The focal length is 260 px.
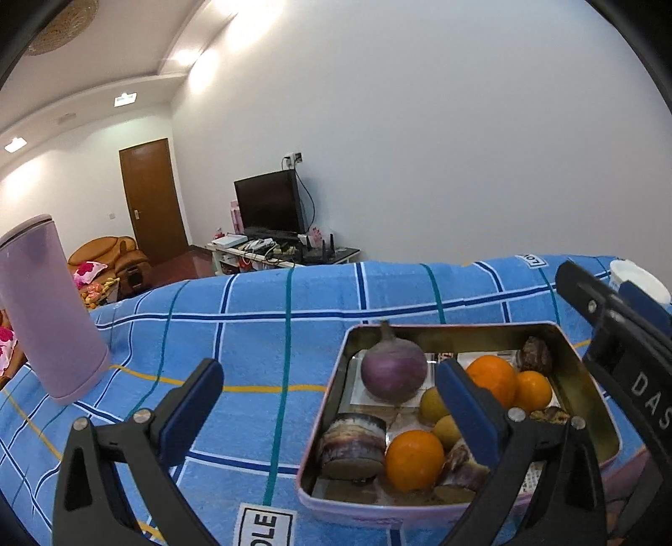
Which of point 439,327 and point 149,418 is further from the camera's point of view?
point 439,327

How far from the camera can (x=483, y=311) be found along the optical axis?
23.0cm

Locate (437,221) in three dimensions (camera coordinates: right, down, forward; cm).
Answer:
(53.3, -32.8, 116.0)

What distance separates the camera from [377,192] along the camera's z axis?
52.09 inches

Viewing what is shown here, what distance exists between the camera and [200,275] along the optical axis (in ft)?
9.451

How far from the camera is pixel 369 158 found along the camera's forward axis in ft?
4.158

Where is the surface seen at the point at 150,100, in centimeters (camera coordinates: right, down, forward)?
(-282.1, -296.7, 249.3)

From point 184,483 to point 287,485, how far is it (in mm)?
81

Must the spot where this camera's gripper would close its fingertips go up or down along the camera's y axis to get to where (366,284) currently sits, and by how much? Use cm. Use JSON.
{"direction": "up", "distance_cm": 3.8}

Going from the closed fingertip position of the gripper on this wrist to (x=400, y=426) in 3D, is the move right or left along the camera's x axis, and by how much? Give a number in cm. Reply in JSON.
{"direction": "right", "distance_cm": 5.3}

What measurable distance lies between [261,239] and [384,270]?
70.37 inches

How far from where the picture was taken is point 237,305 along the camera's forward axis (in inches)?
10.86

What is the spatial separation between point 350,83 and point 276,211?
1.023m

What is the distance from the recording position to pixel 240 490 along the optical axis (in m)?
0.126

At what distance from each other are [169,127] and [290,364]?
15.609 feet

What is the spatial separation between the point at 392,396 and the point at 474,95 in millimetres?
1238

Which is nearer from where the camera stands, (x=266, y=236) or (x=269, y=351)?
(x=269, y=351)

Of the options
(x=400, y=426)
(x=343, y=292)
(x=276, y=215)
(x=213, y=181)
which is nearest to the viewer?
(x=400, y=426)

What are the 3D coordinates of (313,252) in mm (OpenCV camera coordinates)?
(-92, -204, 1487)

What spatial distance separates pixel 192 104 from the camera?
2.344 metres

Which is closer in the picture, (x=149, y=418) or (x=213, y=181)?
(x=149, y=418)

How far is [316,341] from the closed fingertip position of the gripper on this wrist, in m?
0.119

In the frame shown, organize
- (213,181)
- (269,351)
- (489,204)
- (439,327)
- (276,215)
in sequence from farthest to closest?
(213,181), (276,215), (489,204), (269,351), (439,327)

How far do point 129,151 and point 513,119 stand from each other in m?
4.665

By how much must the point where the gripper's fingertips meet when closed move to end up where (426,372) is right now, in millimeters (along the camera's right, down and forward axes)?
(72, 28, 43)

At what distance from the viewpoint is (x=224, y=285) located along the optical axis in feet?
0.975

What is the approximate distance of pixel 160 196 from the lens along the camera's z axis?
3.352 metres
